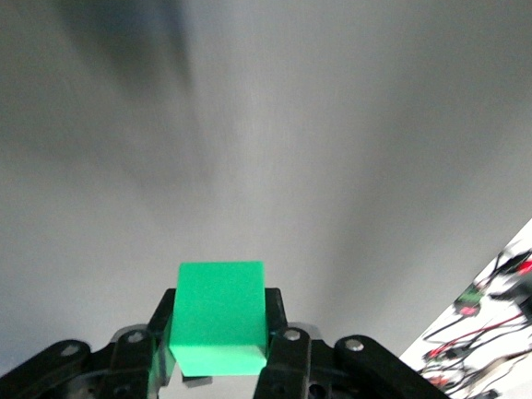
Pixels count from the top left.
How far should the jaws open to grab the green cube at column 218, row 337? 1.4 inches.
